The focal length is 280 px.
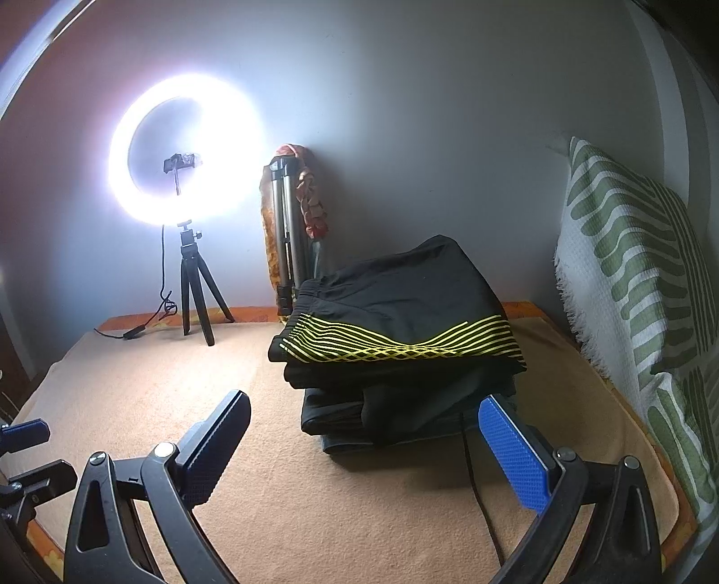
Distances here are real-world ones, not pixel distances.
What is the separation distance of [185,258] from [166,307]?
284mm

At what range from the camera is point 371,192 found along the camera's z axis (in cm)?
49.0

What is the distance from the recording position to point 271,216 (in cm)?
47.0

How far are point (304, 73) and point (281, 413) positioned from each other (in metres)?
0.573

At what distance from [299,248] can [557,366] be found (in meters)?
0.493

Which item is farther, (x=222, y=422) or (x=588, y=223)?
(x=588, y=223)

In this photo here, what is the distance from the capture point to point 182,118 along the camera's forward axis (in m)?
0.382

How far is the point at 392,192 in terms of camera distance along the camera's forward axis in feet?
1.609

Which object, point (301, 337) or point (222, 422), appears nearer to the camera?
point (222, 422)

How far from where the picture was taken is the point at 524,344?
0.432 metres

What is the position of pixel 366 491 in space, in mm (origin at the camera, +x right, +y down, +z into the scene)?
(6, 182, 222)

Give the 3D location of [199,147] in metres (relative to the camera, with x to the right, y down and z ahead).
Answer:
(-0.323, -0.314, 0.419)

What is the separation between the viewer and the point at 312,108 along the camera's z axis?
1.342 feet

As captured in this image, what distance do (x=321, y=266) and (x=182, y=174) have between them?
0.362 m

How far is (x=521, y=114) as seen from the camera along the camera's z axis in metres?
0.403

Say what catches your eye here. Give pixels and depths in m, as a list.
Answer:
- black pants (399, 324): 0.294 m

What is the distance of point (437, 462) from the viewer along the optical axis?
24.5 centimetres
